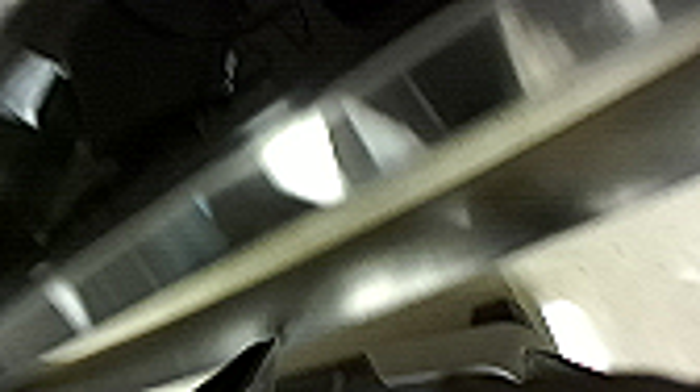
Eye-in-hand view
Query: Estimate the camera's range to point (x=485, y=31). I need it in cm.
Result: 15.1 centimeters.
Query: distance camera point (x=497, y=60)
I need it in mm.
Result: 156 millimeters.
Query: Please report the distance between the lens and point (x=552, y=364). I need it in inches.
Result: 3.8 inches.
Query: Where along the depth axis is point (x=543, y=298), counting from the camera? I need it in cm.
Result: 73.6 centimeters.
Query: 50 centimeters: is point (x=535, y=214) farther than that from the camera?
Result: Nope.
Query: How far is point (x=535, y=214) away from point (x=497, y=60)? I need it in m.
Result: 0.087 meters.
